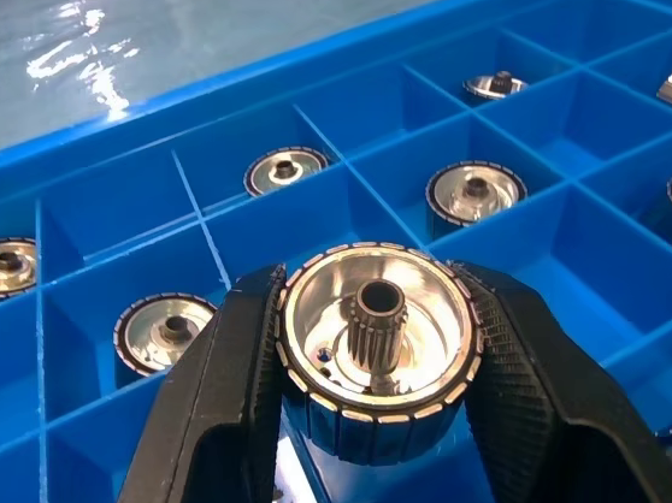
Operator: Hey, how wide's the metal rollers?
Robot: 34 millimetres
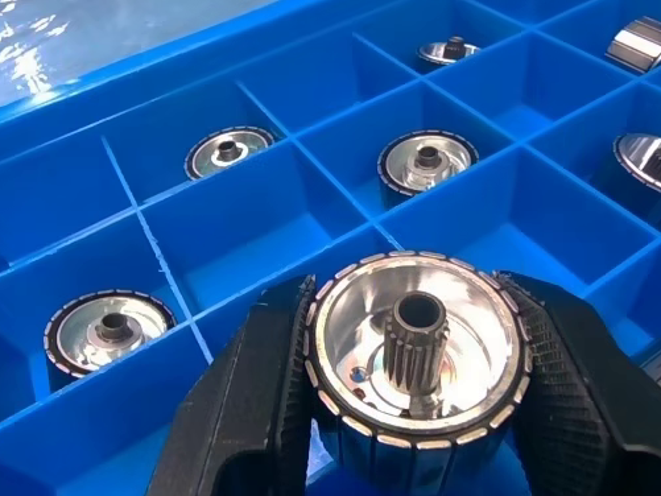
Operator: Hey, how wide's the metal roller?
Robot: 33 millimetres
